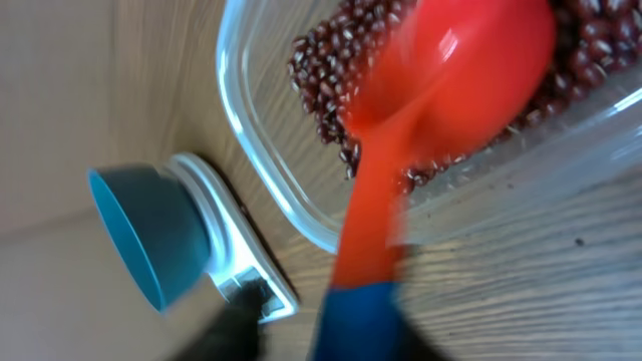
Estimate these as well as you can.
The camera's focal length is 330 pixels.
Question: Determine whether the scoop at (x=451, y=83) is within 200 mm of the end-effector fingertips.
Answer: yes

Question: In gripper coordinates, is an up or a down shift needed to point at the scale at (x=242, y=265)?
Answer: down

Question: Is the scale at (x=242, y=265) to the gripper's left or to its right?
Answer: left

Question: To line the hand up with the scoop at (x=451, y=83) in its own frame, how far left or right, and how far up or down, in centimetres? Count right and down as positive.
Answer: [4.0, -5.7]

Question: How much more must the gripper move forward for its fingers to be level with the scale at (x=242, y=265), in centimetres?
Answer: 20.7

